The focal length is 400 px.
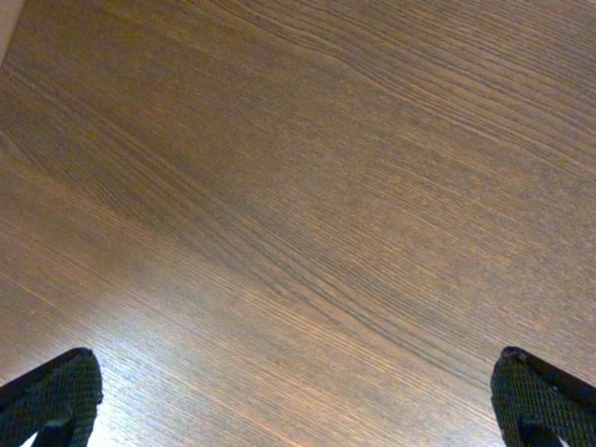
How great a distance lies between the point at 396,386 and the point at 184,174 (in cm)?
22.9

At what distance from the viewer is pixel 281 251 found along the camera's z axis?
0.31 metres

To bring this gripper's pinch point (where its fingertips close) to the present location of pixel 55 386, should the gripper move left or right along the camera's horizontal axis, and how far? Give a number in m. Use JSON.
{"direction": "left", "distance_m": 0.048}

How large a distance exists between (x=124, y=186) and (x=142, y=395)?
17.2cm

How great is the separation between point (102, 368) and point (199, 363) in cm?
8.6

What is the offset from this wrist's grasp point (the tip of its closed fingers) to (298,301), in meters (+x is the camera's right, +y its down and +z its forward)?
(0.001, 0.025, 0.212)

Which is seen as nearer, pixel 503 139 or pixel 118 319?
pixel 503 139

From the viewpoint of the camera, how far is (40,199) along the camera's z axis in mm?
340

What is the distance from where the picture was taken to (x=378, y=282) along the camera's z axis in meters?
0.30

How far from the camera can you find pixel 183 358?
0.32m

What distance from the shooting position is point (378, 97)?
29.2cm

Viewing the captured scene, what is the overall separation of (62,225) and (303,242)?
204 mm

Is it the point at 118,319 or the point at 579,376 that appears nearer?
the point at 579,376

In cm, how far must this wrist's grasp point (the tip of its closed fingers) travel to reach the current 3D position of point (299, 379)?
23.0

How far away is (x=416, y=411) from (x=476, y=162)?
0.19 meters

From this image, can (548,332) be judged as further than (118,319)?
No

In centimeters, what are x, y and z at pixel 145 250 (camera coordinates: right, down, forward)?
(-12.2, 2.1, 32.6)

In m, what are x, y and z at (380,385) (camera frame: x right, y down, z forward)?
(0.062, 0.121, 0.299)

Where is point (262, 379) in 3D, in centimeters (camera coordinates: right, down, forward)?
(-2.7, 12.1, 31.4)

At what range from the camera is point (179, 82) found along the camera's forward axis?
31.6cm

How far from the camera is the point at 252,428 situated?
31.7 cm

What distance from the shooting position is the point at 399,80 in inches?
11.40

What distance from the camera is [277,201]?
30.7cm

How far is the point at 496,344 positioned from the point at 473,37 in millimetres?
218

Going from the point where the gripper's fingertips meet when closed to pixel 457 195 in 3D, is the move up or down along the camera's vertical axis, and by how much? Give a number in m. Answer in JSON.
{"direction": "up", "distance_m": 0.054}
